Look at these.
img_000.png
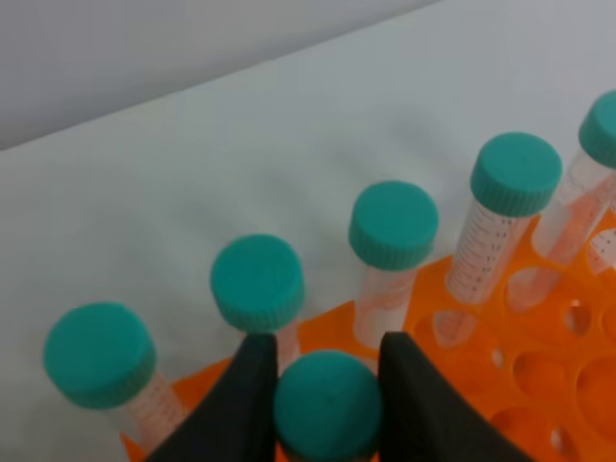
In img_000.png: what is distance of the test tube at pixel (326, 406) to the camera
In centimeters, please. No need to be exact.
10 centimeters
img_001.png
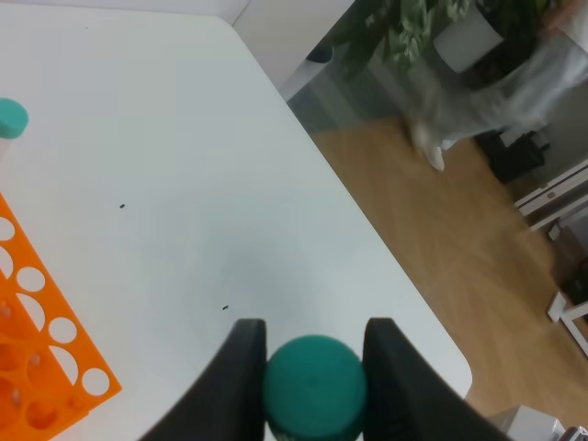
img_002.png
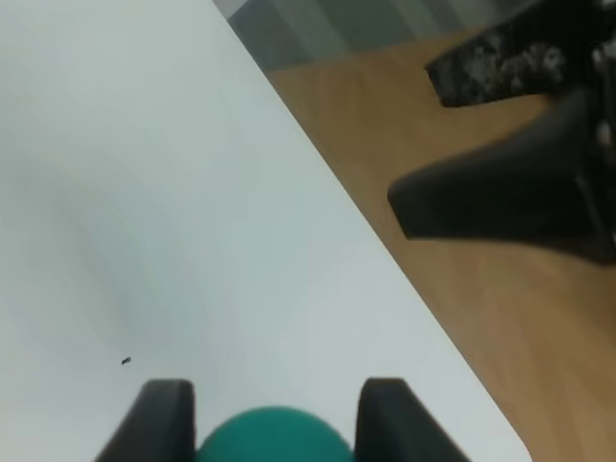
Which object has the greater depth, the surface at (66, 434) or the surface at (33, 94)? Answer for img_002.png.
the surface at (33, 94)
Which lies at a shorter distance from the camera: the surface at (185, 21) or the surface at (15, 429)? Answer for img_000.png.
the surface at (15, 429)
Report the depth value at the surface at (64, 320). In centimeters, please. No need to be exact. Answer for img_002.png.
37 centimeters
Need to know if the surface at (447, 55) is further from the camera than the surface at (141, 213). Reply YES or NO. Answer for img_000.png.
YES
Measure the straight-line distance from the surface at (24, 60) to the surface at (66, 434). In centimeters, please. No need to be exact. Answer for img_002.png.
19 centimeters
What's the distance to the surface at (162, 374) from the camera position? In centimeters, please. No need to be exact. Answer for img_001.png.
33 centimeters
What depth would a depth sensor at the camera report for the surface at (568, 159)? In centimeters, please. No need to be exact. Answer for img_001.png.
377 centimeters
